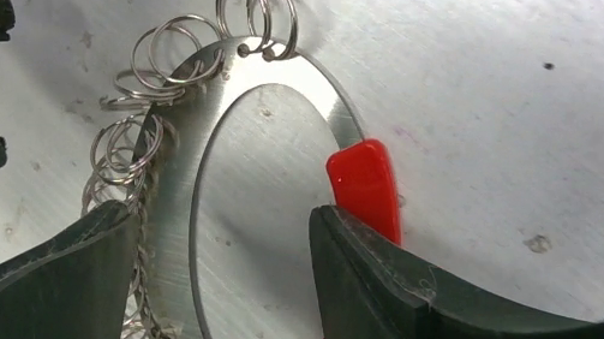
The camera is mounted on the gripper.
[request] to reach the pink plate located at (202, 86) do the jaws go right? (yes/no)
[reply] no pink plate in this image
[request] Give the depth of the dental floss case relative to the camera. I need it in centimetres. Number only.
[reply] no dental floss case visible
